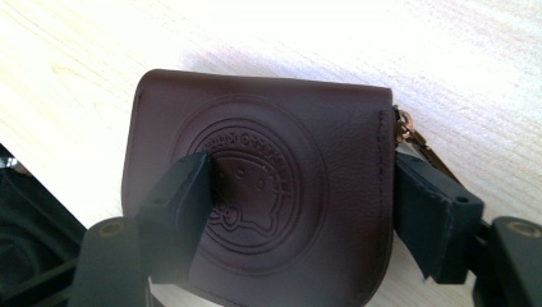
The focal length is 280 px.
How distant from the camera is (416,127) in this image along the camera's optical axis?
0.10 m

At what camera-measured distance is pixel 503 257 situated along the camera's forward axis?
2.09 inches

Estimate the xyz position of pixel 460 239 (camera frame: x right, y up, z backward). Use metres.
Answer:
(0.043, -0.020, -0.063)

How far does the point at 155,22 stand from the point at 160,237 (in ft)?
0.38

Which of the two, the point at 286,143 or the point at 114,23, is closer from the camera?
the point at 286,143

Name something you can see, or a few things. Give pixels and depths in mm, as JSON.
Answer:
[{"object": "pouch", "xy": [288, 128], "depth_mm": 91}]

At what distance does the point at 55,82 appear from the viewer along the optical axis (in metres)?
0.16

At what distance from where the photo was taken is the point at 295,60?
11.4 centimetres

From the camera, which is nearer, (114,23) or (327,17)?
(327,17)

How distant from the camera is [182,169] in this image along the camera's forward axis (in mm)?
79

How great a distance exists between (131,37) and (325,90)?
11.2 cm

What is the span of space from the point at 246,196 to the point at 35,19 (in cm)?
17.6

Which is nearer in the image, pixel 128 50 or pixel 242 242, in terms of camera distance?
pixel 242 242

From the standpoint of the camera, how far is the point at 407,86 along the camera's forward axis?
10.1 centimetres

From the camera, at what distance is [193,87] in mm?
104

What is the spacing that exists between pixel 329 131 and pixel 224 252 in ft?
0.19

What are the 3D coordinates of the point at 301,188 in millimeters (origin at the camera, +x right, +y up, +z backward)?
(10, -12, -91)

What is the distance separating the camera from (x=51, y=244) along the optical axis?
0.24 meters
